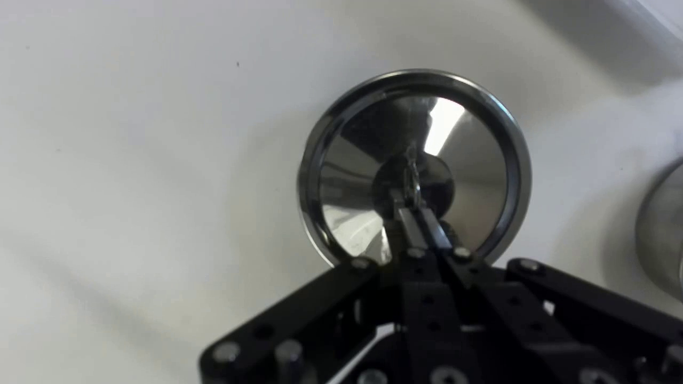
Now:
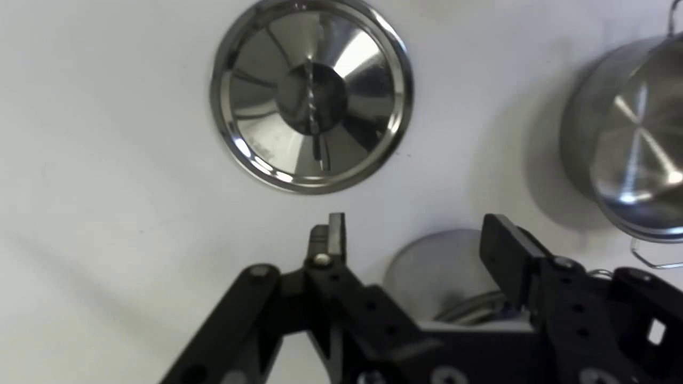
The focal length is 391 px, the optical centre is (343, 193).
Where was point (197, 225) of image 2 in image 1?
hidden
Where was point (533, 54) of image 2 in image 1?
[608, 163]
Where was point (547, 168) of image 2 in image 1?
[623, 262]
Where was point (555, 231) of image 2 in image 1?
hidden
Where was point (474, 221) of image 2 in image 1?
hidden
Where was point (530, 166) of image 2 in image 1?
[606, 260]
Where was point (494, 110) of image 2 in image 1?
[571, 212]
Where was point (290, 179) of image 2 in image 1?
hidden
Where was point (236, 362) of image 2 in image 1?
on the gripper
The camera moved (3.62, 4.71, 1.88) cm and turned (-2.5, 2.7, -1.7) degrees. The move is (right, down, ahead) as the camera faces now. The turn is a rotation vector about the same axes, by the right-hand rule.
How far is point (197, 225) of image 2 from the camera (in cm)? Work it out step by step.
Same point in image 1: hidden, so can't triangulate
Estimated depth: about 21.7 cm
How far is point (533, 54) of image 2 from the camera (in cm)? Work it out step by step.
Same point in image 1: (608, 163)
Lens distortion: small
Corrected for the turn = (608, 163) rotated by (2.5, -2.7, 1.7) degrees = (584, 154)
Shift in y = 154 - 54 = 100 px
Pixels from centre = 154 - 193 = -39 px
Depth = (focal length * move down - pixels from centre * move ahead) / shift = (391 * 4.71 - (-39) * 1.88) / 100 = (1841.61 - (-73.32)) / 100 = 1914.93 / 100 = 19.1 cm
